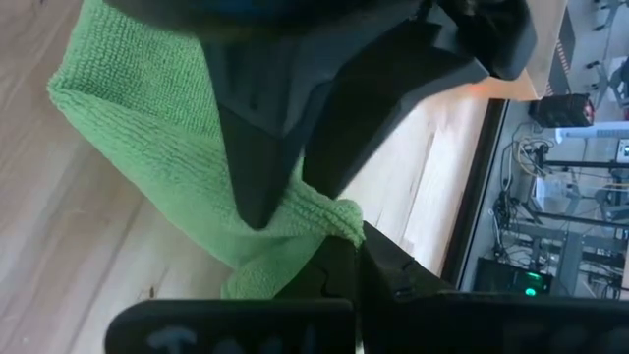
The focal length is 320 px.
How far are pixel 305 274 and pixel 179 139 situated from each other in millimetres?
86

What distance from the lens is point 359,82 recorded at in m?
0.114

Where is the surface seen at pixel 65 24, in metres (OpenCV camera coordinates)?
(-0.106, -0.065, 0.133)

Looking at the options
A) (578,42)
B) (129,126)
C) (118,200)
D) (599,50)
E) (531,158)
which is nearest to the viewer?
(129,126)

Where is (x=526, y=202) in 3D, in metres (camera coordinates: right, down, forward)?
(1.908, 0.218, 2.878)

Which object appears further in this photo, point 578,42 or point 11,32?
point 578,42

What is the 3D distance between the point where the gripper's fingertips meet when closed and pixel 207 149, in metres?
0.062

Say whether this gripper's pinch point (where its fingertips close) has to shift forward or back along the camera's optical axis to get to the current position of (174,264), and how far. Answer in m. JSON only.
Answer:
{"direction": "forward", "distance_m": 0.061}

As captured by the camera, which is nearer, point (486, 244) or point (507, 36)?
point (507, 36)

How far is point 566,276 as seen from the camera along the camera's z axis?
89.93 inches

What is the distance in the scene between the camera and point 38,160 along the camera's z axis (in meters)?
0.131

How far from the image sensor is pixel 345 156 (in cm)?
11.5

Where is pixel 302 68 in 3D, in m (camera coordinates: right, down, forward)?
(-0.003, -0.023, 0.067)

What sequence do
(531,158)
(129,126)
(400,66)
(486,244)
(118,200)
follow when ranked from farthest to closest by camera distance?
(531,158) > (486,244) > (118,200) > (129,126) > (400,66)

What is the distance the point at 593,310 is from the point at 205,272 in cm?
18.0

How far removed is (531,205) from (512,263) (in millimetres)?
652

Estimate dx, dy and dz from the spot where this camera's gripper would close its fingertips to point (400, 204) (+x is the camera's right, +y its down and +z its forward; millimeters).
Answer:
(68, 6, 192)

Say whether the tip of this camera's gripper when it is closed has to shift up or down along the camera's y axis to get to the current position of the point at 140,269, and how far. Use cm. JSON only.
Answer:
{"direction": "down", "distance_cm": 2.8}

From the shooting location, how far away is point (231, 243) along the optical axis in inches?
5.03

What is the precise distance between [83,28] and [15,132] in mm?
50

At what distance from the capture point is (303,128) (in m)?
0.082

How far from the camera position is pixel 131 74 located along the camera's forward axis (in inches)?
5.63

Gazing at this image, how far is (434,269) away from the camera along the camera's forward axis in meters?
0.354

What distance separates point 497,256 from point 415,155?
9.015 feet

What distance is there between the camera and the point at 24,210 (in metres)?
0.130

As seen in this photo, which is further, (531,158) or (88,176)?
(531,158)

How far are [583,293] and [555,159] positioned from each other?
141.4cm
